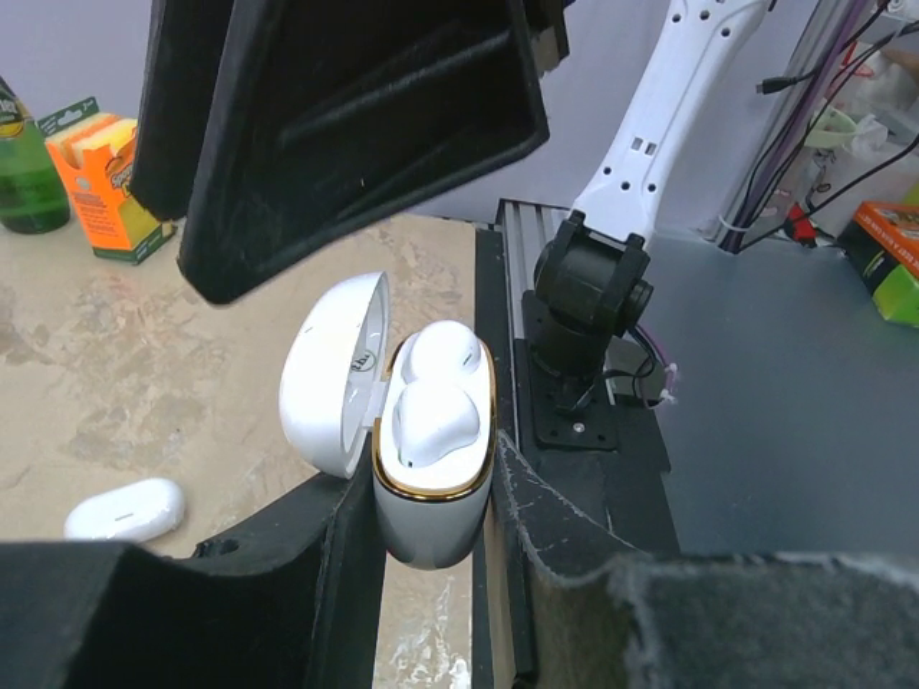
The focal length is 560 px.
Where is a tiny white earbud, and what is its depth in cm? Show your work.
Position in the image: (435, 416)
Opposite edges: (392, 430), (476, 411)
Size in the image = √((476 − 392)² + (430 − 411)²) = 86 px
True size ≈ 1.6 cm
Distance = focal length × true size / size in the image = 560 × 1.6 / 86 = 10.4 cm
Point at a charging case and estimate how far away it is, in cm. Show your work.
Position in the image: (339, 395)
Opposite edges: (311, 312), (485, 500)
Size in the image = √((485 − 311)² + (500 − 312)²) = 256 px
True size ≈ 4.7 cm
Distance = focal length × true size / size in the image = 560 × 4.7 / 256 = 10.3 cm
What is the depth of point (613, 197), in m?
0.41
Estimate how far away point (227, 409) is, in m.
0.44
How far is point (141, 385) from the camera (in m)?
0.45
